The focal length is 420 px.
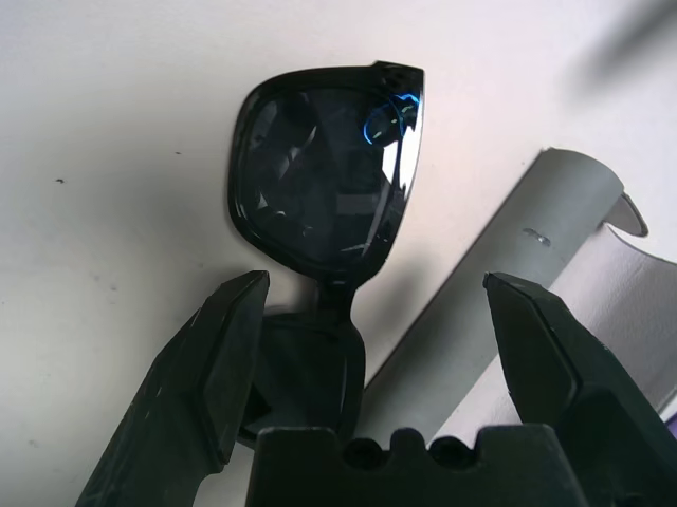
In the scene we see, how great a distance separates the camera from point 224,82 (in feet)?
0.379

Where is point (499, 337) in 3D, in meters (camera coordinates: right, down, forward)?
(0.046, 0.024, 0.115)

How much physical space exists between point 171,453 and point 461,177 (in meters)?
0.128

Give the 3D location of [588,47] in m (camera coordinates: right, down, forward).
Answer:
(0.095, -0.077, 0.154)

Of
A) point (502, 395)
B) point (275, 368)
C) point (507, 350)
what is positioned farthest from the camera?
point (502, 395)

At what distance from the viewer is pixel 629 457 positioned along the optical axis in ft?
0.228

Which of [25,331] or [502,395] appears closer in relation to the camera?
[25,331]

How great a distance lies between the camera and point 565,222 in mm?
153

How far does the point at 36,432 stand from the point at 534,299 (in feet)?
0.509

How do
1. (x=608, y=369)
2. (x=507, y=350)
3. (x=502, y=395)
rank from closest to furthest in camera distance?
(x=608, y=369), (x=507, y=350), (x=502, y=395)

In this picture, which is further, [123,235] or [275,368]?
[275,368]

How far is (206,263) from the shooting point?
13.2cm

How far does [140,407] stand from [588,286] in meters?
0.202

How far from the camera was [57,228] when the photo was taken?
11.4 centimetres

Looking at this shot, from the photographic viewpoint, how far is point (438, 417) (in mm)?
159

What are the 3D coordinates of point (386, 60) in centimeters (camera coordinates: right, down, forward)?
(1.6, -6.0, 13.0)

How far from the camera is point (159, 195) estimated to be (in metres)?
0.120

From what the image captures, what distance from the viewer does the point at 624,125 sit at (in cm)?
17.5

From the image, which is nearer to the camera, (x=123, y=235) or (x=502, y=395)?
(x=123, y=235)

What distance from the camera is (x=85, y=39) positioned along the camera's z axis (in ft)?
0.332

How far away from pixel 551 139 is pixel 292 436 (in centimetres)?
15.4

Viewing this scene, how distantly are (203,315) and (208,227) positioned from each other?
0.039 metres

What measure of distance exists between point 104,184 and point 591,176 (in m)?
0.162
